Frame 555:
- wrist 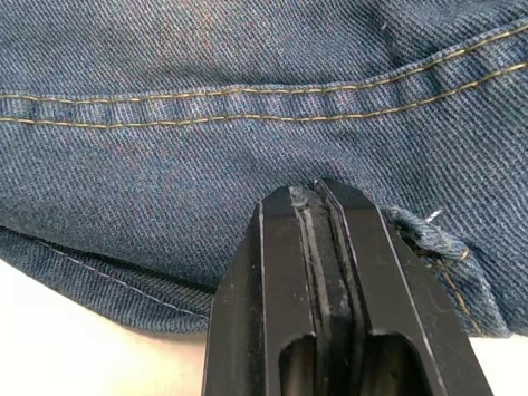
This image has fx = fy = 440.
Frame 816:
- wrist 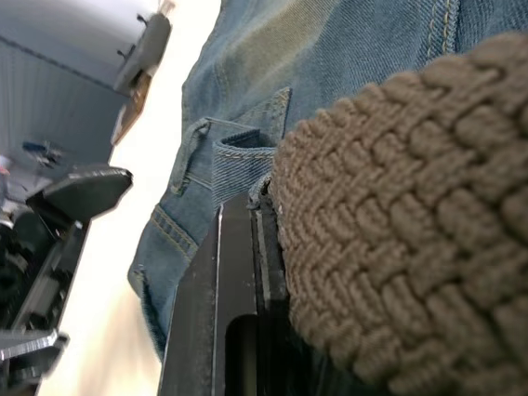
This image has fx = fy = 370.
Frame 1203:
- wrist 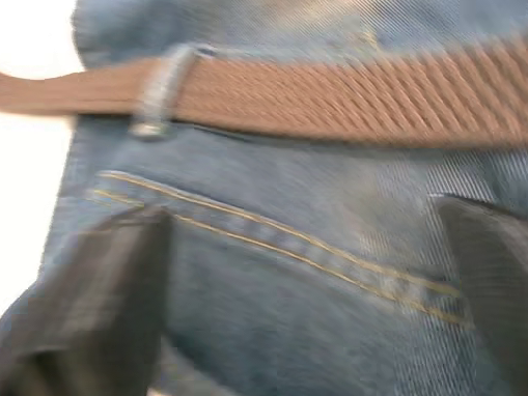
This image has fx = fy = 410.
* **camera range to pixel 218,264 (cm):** 11.8
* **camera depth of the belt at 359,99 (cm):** 12.1
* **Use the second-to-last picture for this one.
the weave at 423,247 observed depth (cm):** 5.1
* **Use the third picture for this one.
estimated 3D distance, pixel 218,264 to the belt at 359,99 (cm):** 6.5
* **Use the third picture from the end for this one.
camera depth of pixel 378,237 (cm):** 6.9
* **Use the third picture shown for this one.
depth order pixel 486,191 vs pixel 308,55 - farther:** pixel 308,55
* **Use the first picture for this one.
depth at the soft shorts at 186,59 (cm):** 10.6
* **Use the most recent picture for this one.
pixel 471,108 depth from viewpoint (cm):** 10.2
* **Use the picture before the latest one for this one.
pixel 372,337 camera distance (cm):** 4.9
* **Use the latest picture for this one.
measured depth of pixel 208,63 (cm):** 15.6
